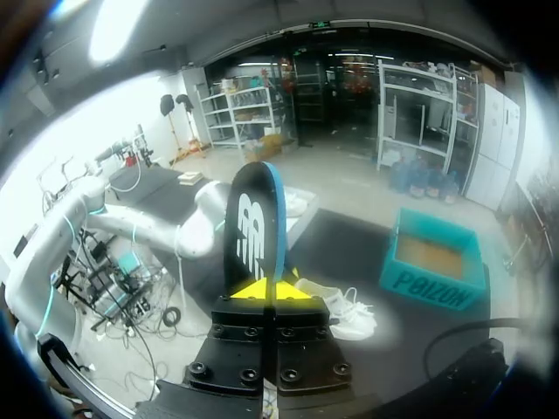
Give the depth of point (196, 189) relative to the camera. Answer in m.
Depth: 1.307 meters.
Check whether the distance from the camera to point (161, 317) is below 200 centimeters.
Yes.
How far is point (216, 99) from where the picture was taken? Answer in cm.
Roughly 422.5 centimeters from the viewpoint.
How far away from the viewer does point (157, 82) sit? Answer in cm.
Point (157, 82) sits about 312.4 centimeters away.
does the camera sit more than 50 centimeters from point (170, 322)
Yes.
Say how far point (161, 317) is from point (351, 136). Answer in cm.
My estimate is 495.9 centimeters.
